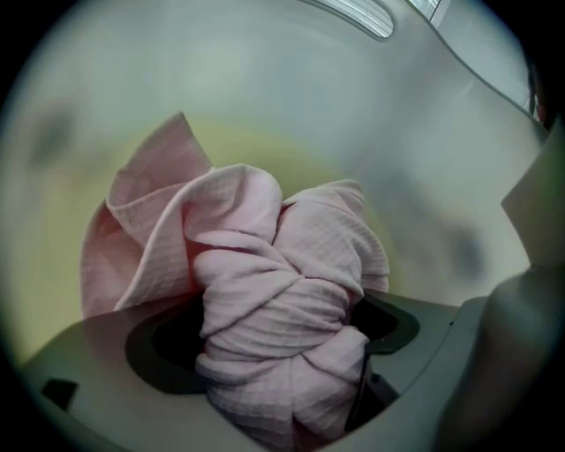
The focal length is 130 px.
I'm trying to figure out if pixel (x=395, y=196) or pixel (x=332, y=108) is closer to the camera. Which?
Out of pixel (x=395, y=196) and pixel (x=332, y=108), closest to the camera is pixel (x=332, y=108).

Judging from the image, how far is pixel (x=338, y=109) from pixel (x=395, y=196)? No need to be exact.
Measured in 3D, the distance from pixel (x=338, y=109) to pixel (x=395, y=196) is 480 mm.

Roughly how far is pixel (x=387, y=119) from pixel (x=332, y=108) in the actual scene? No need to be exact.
Straight-line distance, pixel (x=387, y=119) to pixel (x=332, y=108): 205 mm.

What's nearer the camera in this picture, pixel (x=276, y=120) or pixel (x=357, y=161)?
Weighing pixel (x=276, y=120) against pixel (x=357, y=161) for camera distance, the nearer is pixel (x=276, y=120).

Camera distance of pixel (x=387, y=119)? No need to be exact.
Relative to the camera, pixel (x=387, y=119) sits at a depth of 317 mm.

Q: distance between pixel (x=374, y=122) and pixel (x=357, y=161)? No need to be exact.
Straight-line distance, pixel (x=374, y=122) to pixel (x=357, y=161): 166 mm.

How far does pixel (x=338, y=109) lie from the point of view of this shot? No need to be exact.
The distance between the camera and pixel (x=338, y=109) comes out to 334 mm.

